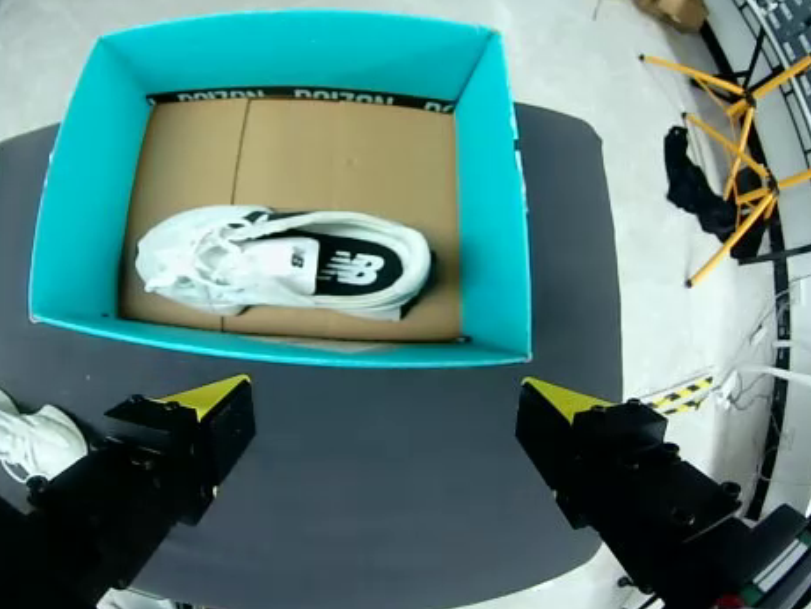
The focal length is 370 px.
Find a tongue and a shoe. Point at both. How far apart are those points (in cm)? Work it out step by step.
Tongue: pixel (285, 259), depth ≈ 29.6 cm
Shoe: pixel (222, 259), depth ≈ 29.6 cm
Offset in the image plane ≈ 5.8 cm
Depth offset = 29.6 - 29.6 = 0.0 cm
Distance = √(offset in the image plane² + depth offset²) = √(5.8² + 0.0²) = 5.8 cm
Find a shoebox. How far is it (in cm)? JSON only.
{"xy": [379, 115], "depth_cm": 41.8}
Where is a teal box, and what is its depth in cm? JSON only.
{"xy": [433, 66], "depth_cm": 34.5}
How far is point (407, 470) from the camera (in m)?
0.363
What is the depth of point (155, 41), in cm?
27.3
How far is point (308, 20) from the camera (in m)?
0.279
